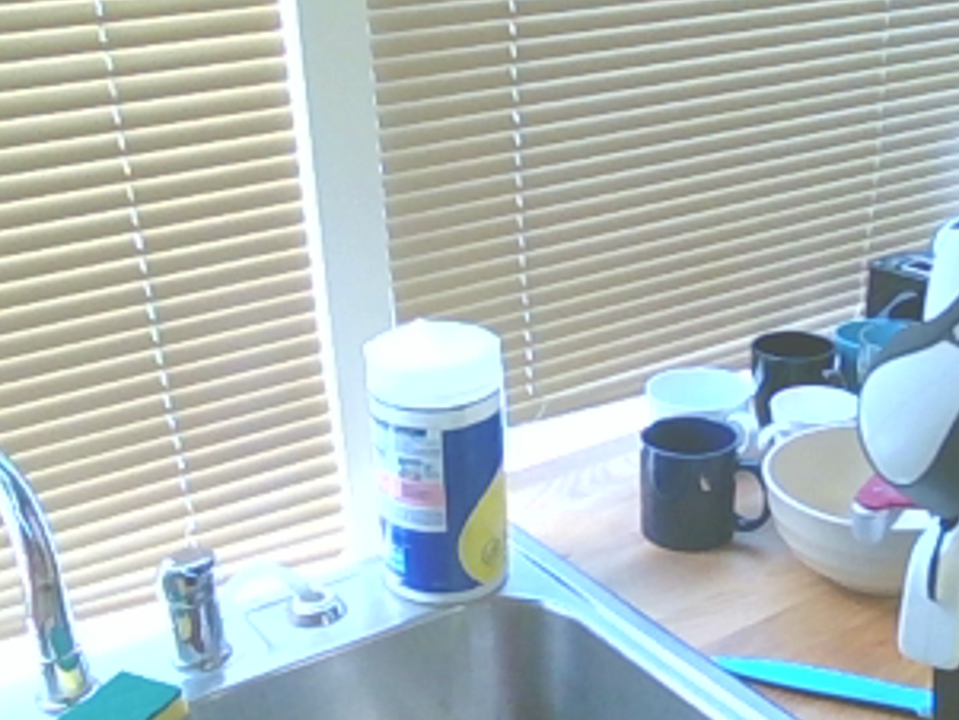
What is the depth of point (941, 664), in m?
0.746
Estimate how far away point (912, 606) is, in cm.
74.6
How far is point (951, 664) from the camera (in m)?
0.745
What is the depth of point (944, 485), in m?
0.631
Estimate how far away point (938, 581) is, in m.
0.734
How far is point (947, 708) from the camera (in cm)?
84.6
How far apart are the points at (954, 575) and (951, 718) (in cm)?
16.7
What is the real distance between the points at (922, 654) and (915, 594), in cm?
3.8
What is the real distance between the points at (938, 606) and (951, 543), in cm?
3.8
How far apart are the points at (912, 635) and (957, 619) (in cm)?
2.9
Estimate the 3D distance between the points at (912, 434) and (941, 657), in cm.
18.0
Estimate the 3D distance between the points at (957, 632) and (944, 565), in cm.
4.0
